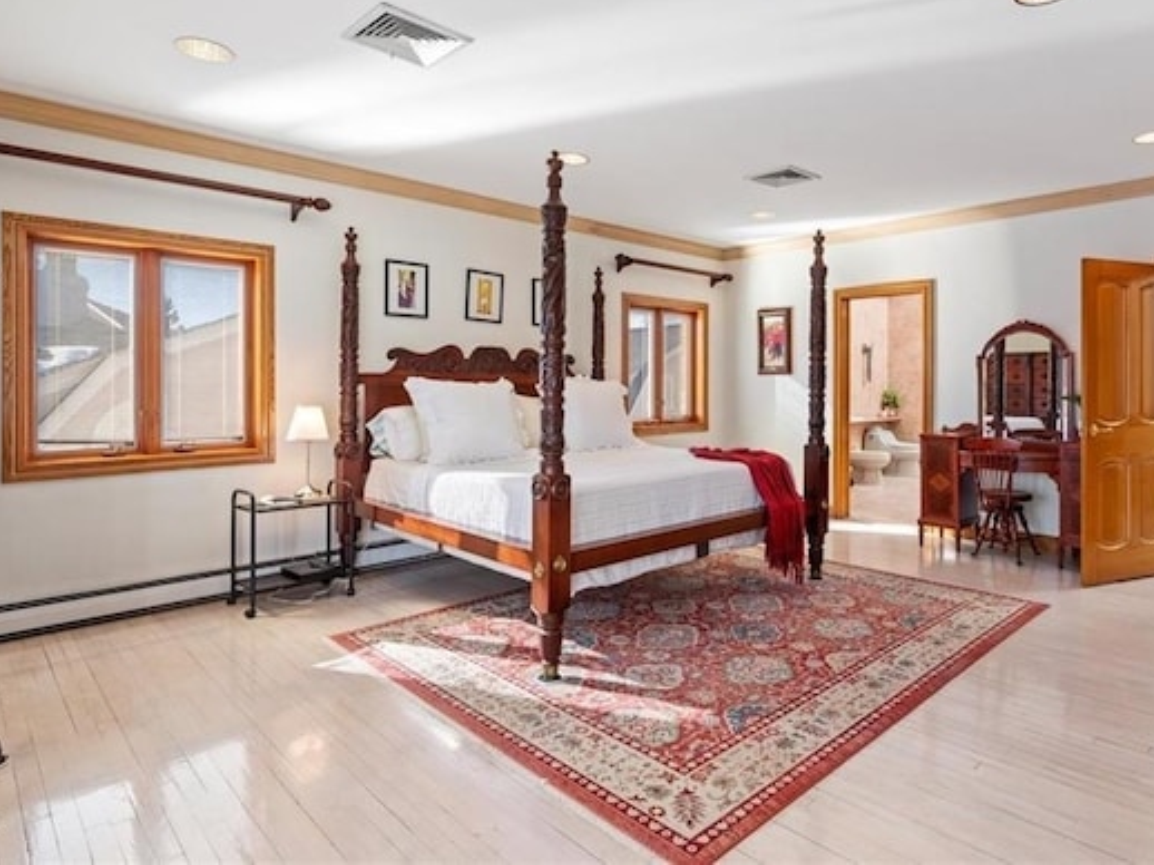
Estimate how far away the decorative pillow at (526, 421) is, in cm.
510.5
